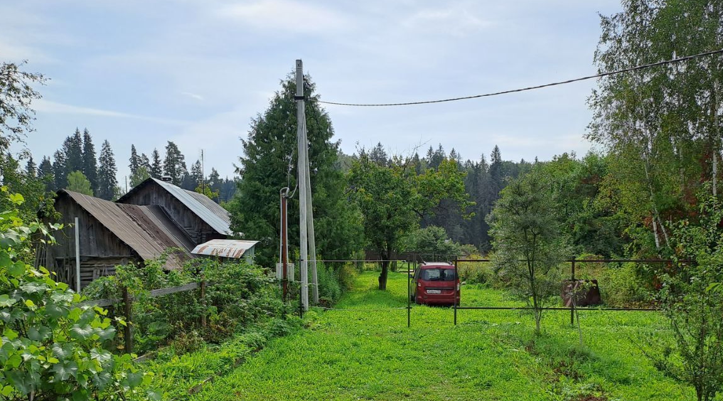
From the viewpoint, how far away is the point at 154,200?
22.9m

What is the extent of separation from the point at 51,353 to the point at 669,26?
18926 mm

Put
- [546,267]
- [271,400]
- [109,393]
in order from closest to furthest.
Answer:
1. [109,393]
2. [271,400]
3. [546,267]

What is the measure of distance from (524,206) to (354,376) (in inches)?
184

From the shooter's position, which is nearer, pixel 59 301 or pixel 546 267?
pixel 59 301

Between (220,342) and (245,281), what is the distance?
1895mm

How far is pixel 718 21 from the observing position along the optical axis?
13980mm

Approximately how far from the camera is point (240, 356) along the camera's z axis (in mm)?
6831

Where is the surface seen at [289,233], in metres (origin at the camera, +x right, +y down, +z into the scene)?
(-2.73, 1.27, 15.70)

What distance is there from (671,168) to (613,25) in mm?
6372

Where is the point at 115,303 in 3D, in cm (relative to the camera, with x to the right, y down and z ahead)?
(-349, 146, 582)

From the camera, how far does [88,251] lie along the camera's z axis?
15920mm

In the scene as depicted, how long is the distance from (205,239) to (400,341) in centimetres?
1628

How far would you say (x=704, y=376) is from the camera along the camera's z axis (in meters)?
4.10

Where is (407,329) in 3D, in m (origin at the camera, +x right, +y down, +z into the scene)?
(1.04, 2.94, 9.42)

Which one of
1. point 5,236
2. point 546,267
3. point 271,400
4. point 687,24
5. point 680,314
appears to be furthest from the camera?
point 687,24

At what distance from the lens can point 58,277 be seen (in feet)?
54.3

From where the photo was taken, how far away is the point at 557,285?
8.15m

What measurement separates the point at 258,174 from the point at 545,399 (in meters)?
13.1

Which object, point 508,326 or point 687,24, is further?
point 687,24

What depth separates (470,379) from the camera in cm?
602

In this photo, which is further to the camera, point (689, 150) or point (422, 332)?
point (689, 150)

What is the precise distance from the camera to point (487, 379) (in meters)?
5.97
